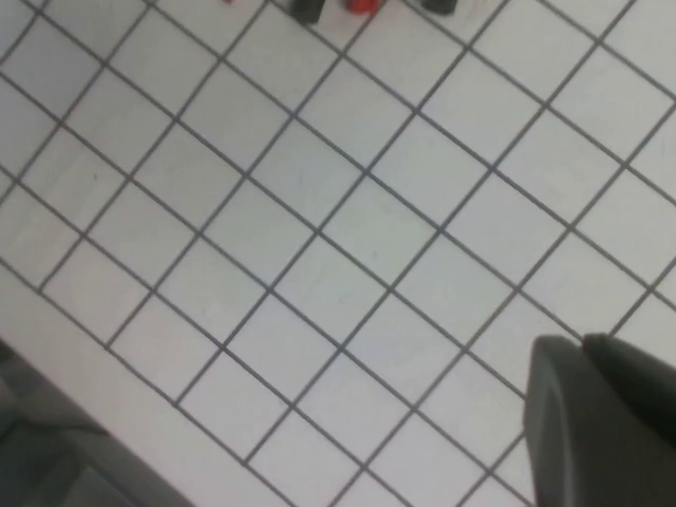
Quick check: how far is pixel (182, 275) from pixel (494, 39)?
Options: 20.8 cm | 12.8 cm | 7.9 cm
20.8 cm
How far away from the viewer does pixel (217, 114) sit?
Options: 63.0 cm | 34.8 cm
34.8 cm
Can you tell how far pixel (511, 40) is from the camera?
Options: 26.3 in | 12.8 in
12.8 in
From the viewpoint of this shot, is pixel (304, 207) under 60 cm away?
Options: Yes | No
Yes
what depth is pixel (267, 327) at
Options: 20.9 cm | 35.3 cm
35.3 cm
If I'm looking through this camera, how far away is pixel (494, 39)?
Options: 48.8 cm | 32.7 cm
32.7 cm
